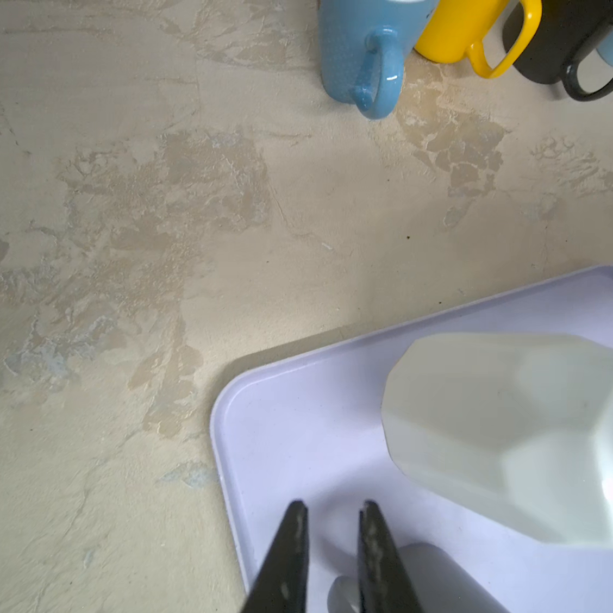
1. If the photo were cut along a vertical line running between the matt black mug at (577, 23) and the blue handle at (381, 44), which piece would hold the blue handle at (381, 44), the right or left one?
Left
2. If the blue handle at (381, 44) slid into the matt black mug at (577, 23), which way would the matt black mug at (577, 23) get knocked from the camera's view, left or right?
Right
